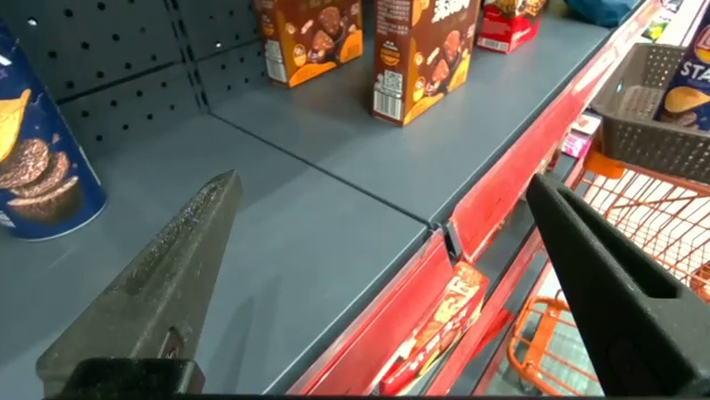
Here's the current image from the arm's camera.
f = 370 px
The range from the camera to the spot at [130, 200] is 272 mm.
distance from the spot at [476, 42] to the spot at [182, 56] is roughly 382 mm
The camera sees the spot at [301, 340] at a depth of 183 mm.
Given the spot at [120, 150] and the spot at [337, 187], the farther one from the lens is the spot at [120, 150].
Seen from the camera, the spot at [476, 42] lies at a depth of 517 mm.
The picture puts the spot at [182, 56] at a depth of 337 mm.
The spot at [422, 94] lies at roughly 352 mm from the camera.
